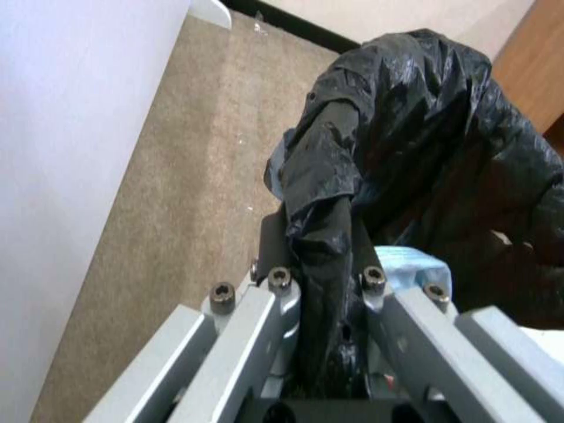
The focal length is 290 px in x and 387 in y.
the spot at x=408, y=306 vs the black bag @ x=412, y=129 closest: spot at x=408, y=306
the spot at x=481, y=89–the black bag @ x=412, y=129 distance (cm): 4.2
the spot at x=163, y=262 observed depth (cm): 46.7
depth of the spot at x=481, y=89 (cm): 15.6
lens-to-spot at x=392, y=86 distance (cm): 13.6
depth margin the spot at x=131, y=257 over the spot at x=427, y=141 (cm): 28.8
